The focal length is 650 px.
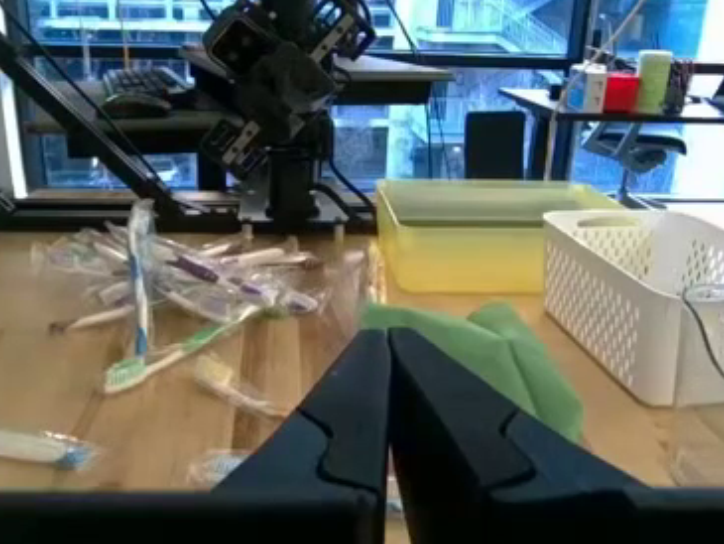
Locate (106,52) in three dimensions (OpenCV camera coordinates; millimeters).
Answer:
(-1422, -1217, 3459)

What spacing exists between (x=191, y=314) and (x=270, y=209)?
23.9cm

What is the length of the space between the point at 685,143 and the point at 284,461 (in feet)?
12.303

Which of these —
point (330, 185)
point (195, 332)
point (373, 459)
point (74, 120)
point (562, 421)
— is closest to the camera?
point (373, 459)

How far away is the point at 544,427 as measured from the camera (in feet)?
0.234

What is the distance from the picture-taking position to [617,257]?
59.5 centimetres

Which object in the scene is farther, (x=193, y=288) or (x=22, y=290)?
(x=22, y=290)

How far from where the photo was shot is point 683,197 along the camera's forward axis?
12.285ft

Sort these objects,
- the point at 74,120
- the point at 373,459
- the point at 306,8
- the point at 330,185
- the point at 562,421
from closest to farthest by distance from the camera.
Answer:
the point at 373,459, the point at 562,421, the point at 306,8, the point at 74,120, the point at 330,185

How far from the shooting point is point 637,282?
0.431 meters

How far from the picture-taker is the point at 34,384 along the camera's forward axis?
1.415ft

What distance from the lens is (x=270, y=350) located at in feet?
1.623

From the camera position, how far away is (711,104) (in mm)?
2494

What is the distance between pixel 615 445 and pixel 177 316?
0.339 m

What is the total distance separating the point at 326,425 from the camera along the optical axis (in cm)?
7.0

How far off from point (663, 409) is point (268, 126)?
395mm

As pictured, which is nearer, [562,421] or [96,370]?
[562,421]

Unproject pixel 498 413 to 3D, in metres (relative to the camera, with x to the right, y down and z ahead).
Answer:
(0.015, 0.016, 0.074)

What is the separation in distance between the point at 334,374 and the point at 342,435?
0.018m

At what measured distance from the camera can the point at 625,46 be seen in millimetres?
3631

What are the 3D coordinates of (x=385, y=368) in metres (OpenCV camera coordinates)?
(0.003, 0.013, 0.088)

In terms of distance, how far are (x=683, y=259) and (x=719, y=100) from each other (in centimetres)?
228.3

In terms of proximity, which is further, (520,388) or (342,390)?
(520,388)
